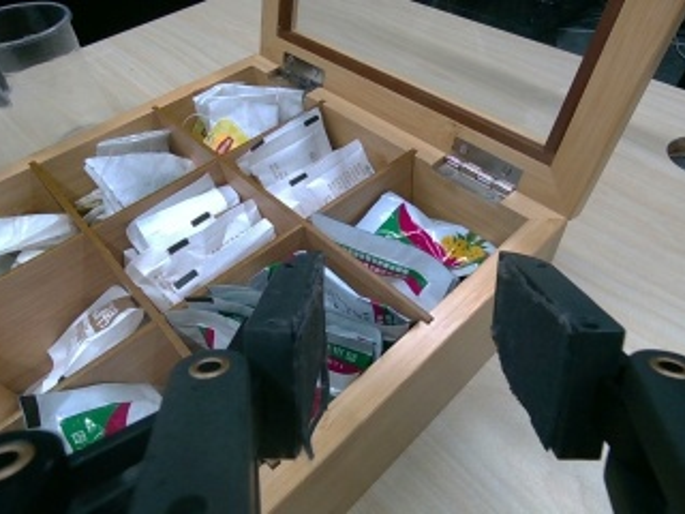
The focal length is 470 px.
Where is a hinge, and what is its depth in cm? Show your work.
Position in the image: (472, 165)
Endpoints: (448, 154), (514, 190)
Size in the image = sqrt((514 - 448)^2 + (190 - 154)^2) = 75 px
Actual size: about 3.7 cm
Depth = focal length * actual size / size in the image = 470 * 3.7 / 75 = 23.2 cm
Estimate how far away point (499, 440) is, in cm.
21.3
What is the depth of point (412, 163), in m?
0.233
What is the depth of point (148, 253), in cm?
21.1
